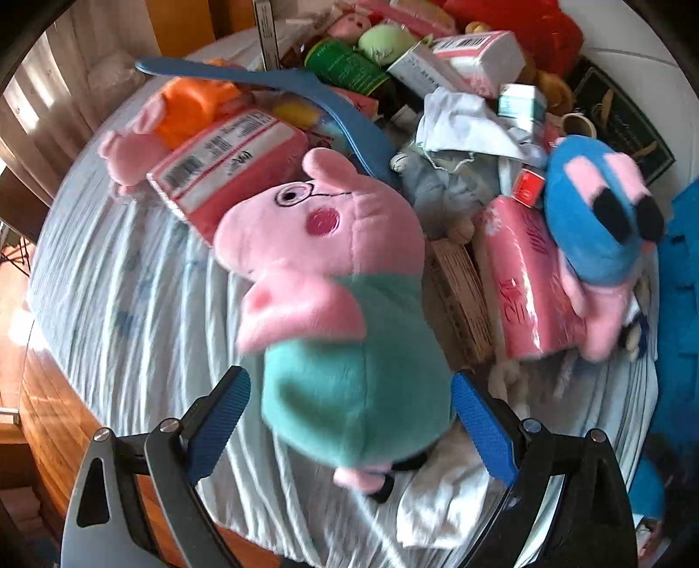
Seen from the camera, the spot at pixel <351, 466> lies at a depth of 98 mm.
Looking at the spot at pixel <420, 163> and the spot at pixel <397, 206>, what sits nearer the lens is the spot at pixel <397, 206>.
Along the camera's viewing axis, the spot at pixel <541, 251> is 144 mm out.
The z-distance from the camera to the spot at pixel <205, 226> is 154 mm.
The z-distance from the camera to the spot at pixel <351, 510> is 140 mm.
